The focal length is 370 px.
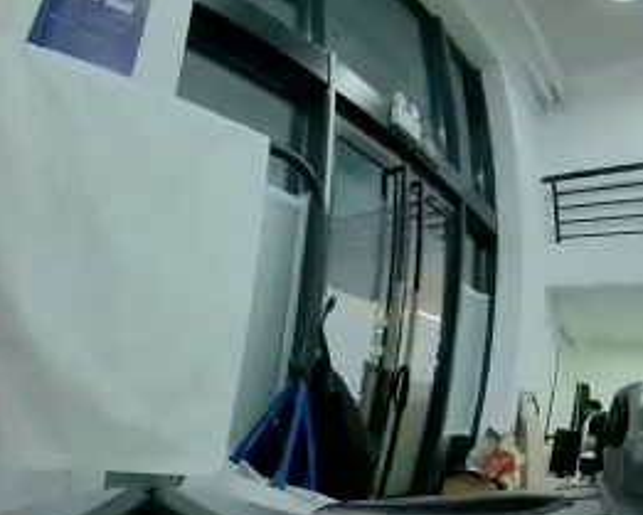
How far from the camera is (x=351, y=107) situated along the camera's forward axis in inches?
90.94

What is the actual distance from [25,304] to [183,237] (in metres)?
0.255

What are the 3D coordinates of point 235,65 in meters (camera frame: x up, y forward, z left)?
(0.996, 1.833, 0.373)

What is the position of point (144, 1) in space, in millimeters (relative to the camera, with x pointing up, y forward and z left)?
(827, 977, 466)

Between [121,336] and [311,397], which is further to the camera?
[311,397]

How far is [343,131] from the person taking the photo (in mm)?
2295

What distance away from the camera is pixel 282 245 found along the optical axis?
6.081 feet

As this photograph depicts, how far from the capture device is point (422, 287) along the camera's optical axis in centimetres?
292.3

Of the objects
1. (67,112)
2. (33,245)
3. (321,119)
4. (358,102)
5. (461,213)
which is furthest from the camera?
(461,213)

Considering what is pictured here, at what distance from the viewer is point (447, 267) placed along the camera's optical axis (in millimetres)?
3317

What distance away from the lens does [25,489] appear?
0.599 m

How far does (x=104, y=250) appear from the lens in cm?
44.8

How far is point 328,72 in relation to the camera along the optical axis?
6.990ft

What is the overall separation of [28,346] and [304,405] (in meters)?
0.499

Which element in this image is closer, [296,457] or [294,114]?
[296,457]

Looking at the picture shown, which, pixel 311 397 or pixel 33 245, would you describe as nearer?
pixel 33 245

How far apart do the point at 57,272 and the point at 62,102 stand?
0.252 metres

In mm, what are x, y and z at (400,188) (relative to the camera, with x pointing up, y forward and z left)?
(460, 2703, -537)

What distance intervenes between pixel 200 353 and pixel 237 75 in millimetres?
1709

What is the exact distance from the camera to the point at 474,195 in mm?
3625

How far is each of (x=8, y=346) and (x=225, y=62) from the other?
1821 millimetres

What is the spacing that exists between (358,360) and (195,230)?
1917 mm

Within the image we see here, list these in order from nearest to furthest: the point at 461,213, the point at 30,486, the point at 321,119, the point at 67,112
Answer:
the point at 67,112 → the point at 30,486 → the point at 321,119 → the point at 461,213
